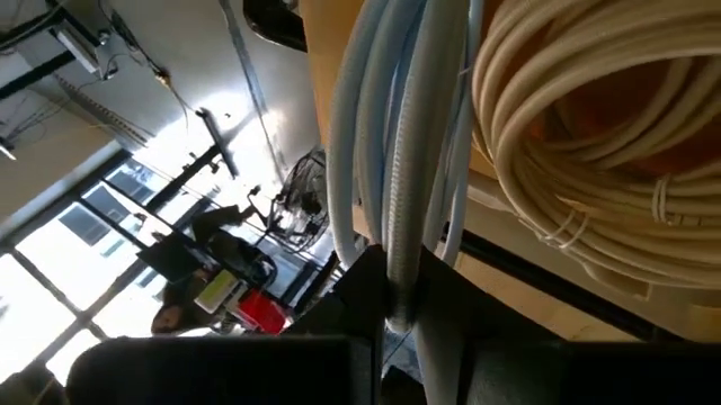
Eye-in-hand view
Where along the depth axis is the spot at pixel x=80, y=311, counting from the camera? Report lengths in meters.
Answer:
3.39
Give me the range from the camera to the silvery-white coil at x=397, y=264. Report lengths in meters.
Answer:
0.09
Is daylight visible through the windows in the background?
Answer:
Yes, bright daylight is visible through the windows.
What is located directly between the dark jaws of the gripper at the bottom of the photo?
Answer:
A bundle of pale, looped cable is between the dark jaws of the gripper.
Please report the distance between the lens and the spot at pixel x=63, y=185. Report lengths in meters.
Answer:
4.00
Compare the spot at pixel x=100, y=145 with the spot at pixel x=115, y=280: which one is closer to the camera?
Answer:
spot at pixel x=115, y=280
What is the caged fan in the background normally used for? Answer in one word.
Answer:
Cooling
